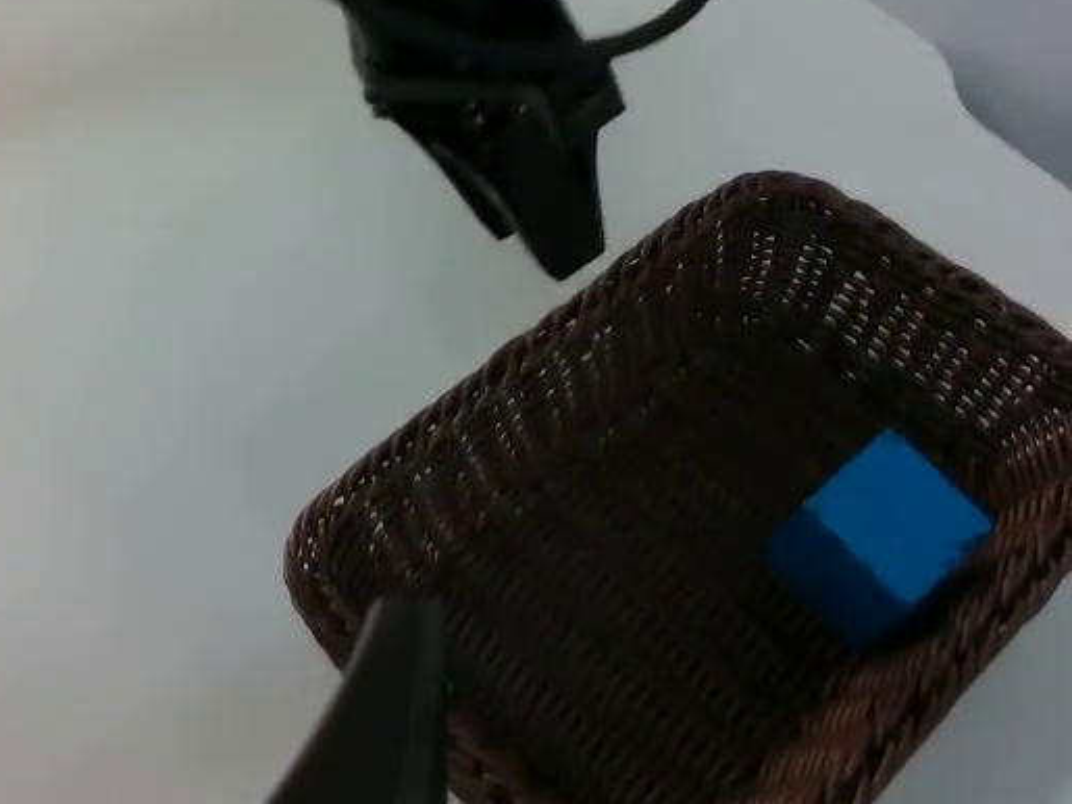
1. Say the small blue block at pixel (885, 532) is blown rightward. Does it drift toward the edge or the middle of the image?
the edge
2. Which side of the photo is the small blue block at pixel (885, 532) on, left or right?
right
